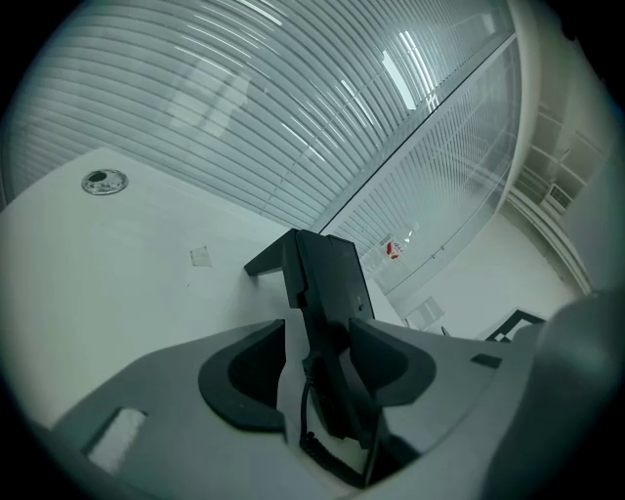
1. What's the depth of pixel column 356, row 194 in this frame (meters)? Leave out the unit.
0.352
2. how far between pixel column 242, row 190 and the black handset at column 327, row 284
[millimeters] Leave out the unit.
285
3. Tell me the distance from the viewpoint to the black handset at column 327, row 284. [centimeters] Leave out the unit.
11.6
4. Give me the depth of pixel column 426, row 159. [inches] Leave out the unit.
15.0
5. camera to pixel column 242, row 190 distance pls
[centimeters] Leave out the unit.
28.8
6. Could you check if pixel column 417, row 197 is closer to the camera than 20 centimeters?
nope
